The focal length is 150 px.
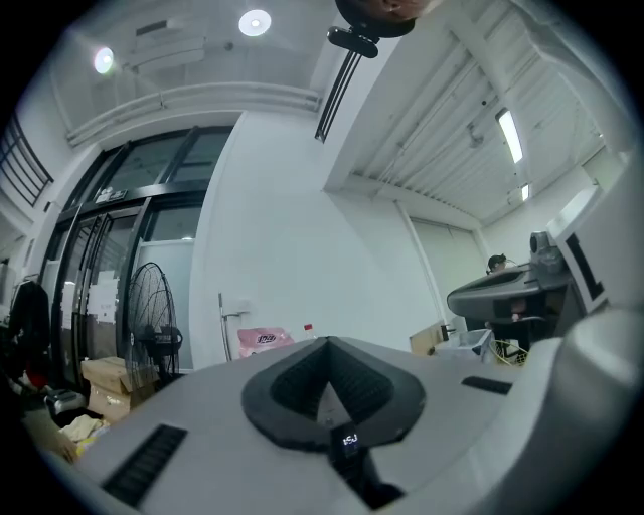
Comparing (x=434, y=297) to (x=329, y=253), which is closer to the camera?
(x=329, y=253)

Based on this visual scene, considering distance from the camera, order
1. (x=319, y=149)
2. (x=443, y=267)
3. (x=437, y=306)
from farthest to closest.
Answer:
(x=443, y=267) > (x=319, y=149) > (x=437, y=306)

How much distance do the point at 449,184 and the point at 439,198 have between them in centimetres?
40.6

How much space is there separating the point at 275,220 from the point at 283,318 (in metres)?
0.790

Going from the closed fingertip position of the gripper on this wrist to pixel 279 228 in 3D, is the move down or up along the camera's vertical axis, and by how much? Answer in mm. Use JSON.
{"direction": "up", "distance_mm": 310}

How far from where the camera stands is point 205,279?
0.881m

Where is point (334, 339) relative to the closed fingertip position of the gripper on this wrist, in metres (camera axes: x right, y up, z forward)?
(-0.001, -0.004, -0.008)

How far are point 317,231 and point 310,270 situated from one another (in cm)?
37.2

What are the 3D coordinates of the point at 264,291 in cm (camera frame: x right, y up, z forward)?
(-41.5, -21.8, 99.4)

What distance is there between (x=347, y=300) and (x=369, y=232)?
781 millimetres

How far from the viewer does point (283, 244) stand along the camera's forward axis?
46.30 inches

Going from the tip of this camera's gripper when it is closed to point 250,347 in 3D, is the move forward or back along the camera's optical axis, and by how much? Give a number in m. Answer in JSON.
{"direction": "forward", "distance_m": 0.376}

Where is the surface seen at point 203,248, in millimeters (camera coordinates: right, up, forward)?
(-890, 79, 947)

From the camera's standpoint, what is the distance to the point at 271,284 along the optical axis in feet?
3.380

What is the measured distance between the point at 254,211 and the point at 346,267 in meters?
0.932

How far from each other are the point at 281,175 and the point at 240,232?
812 millimetres

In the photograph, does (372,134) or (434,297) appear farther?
(434,297)

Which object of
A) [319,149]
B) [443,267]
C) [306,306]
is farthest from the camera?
[443,267]

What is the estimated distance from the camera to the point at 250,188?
128.1 centimetres

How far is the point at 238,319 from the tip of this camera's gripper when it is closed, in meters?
0.993

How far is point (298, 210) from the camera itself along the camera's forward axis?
4.454 feet

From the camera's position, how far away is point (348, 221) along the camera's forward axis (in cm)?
152.1

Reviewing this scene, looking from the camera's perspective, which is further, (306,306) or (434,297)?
(434,297)

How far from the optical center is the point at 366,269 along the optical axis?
136.6 centimetres

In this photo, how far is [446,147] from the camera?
135.4 cm

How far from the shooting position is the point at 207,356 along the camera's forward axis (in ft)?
2.301

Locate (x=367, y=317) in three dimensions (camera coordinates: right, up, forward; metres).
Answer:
(0.358, -0.478, 1.183)
